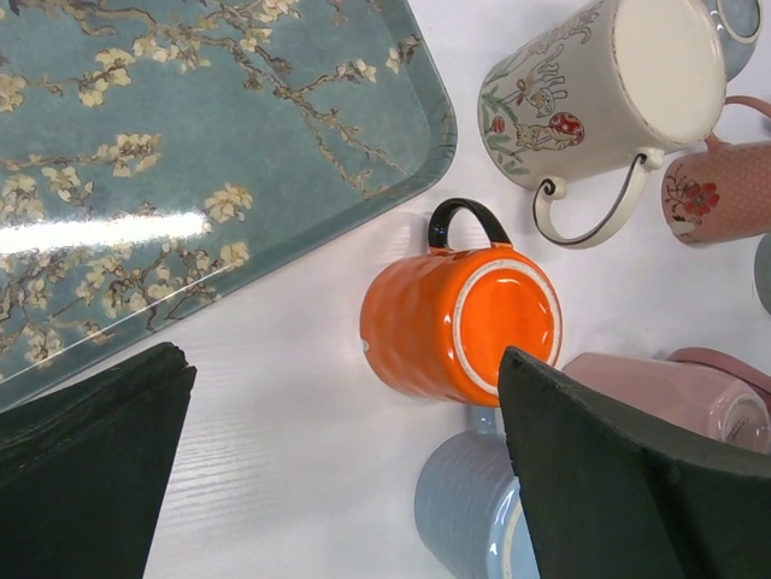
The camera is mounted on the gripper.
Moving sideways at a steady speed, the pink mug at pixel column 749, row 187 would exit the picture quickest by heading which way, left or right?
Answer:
Right
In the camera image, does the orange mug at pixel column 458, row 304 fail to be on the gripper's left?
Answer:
Yes
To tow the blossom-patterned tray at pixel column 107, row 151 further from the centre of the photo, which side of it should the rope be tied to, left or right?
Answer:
Left
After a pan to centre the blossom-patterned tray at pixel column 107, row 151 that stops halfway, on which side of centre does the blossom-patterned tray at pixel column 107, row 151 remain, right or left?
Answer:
Left
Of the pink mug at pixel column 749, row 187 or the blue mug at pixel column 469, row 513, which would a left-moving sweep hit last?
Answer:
The blue mug
